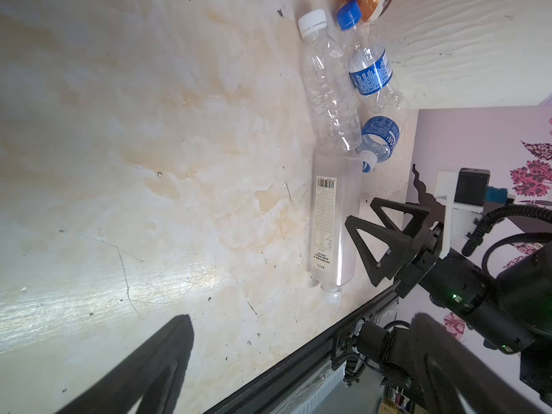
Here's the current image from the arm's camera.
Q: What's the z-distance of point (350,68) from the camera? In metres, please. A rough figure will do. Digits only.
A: 0.34
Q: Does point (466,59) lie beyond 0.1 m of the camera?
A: yes
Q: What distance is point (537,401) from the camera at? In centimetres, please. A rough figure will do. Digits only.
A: 42
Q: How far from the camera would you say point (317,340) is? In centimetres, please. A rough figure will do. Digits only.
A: 40
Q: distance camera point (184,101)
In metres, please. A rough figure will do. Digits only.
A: 0.20
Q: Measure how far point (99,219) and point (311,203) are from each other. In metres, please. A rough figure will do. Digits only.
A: 0.24
